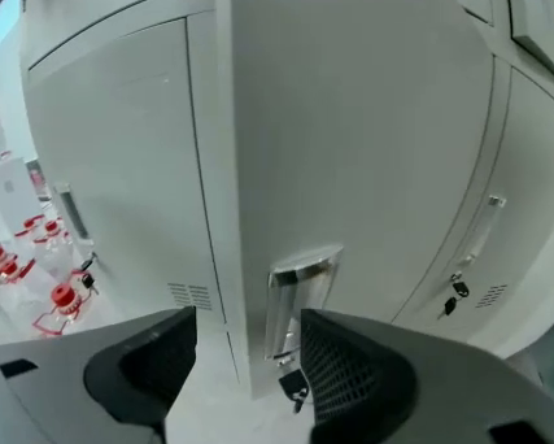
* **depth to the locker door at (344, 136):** 6 in
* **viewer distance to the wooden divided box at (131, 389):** not in frame
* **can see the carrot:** no
